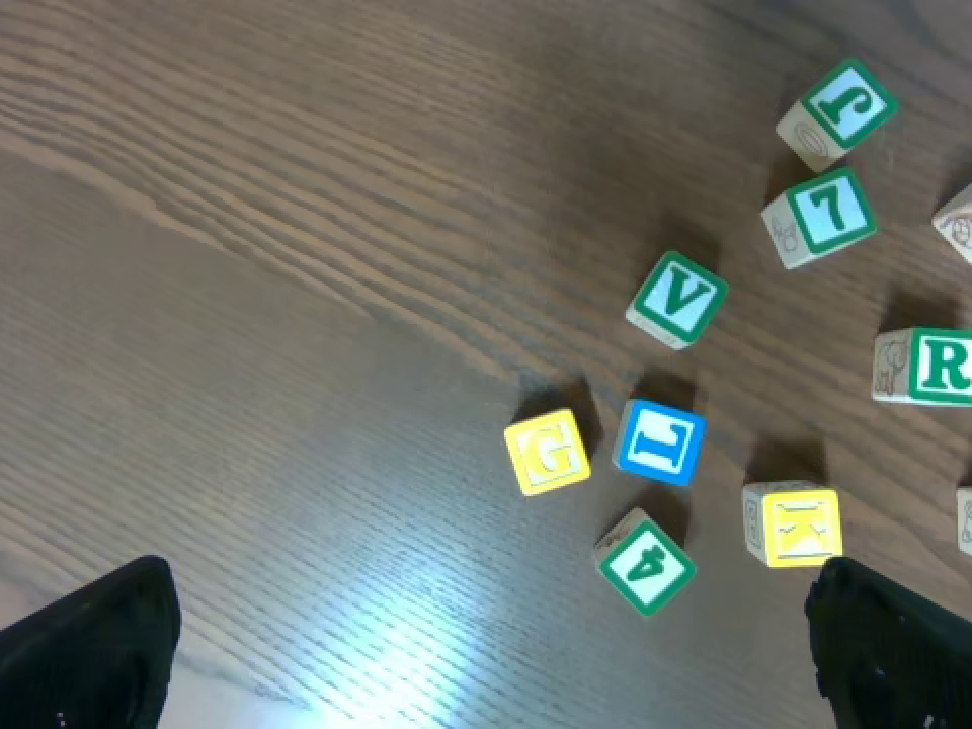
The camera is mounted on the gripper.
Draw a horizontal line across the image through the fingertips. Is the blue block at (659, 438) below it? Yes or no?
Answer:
no
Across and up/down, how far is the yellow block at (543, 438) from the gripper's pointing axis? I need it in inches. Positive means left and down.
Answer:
[-1.0, 3.0]
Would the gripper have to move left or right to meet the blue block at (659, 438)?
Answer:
right
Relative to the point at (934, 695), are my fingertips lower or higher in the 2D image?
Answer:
higher
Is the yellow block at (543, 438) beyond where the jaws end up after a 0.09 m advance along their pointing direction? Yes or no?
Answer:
yes
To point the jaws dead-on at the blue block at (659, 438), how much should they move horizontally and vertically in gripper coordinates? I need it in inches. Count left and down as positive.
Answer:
[-2.8, 2.9]
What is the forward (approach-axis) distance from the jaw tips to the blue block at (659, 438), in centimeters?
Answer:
16.0
